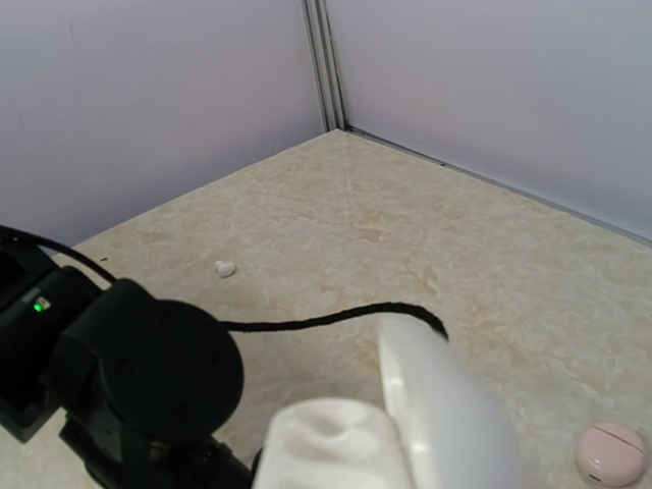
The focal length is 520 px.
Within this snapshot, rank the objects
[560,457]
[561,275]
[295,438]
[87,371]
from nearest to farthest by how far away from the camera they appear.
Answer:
[295,438] → [87,371] → [560,457] → [561,275]

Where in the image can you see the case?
(428,428)

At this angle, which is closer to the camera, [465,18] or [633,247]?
[633,247]

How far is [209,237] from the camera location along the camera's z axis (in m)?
0.704

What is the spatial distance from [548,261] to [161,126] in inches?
24.41

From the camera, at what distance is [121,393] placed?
0.572 ft

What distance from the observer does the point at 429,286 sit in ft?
1.764

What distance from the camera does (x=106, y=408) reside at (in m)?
0.177

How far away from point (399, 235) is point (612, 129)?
0.281 m

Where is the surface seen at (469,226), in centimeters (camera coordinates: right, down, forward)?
(18.0, -2.2, 61.9)

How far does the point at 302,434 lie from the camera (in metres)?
0.085

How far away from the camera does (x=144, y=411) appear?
6.88 inches

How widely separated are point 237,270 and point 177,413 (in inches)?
17.64

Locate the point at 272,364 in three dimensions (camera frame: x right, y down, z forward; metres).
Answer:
(-0.046, 0.113, 0.483)

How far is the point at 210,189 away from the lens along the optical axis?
0.835m

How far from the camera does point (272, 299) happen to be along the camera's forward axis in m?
0.567

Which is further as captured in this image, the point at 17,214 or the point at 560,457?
the point at 17,214

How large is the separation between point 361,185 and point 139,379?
1.980ft
